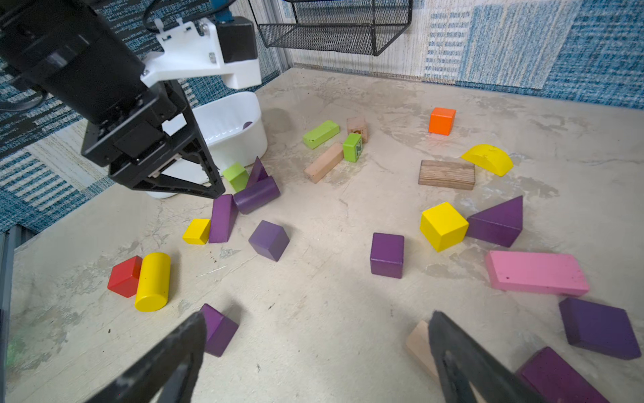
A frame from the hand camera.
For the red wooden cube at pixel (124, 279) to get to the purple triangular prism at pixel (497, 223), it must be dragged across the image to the right.
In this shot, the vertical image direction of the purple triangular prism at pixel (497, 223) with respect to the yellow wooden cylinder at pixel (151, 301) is up.
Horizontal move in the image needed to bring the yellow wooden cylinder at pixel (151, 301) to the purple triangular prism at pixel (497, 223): right.
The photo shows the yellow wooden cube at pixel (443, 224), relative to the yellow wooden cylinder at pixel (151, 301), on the right.
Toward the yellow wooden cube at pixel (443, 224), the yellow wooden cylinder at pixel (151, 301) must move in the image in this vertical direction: up.
